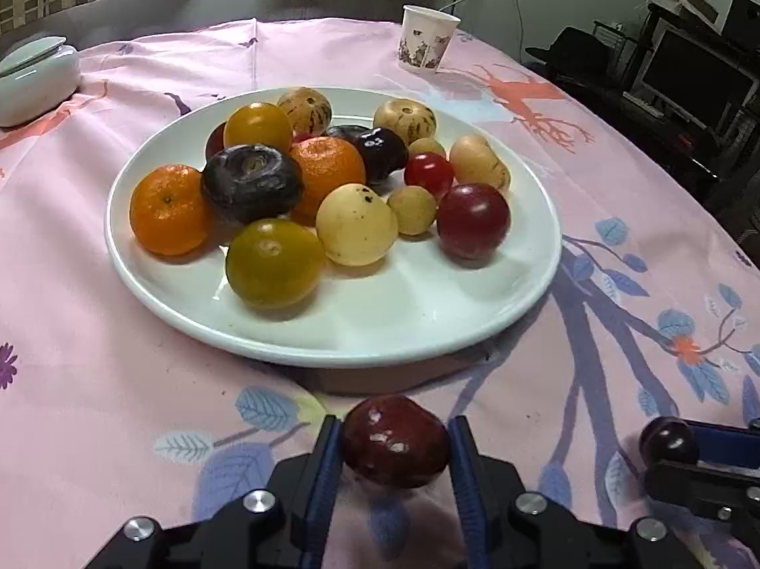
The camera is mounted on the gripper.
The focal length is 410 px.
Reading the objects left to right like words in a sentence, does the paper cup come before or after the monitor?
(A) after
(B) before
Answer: (B)
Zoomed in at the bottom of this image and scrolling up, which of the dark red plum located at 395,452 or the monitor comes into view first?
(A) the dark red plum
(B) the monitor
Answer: (A)
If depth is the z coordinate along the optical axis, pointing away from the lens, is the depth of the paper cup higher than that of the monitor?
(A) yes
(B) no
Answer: (B)
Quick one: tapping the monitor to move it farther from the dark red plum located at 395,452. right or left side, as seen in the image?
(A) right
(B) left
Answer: (B)
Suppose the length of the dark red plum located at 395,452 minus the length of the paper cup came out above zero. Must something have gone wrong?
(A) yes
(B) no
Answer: (A)
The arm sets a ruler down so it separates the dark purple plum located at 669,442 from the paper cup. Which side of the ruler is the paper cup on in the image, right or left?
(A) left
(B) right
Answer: (A)
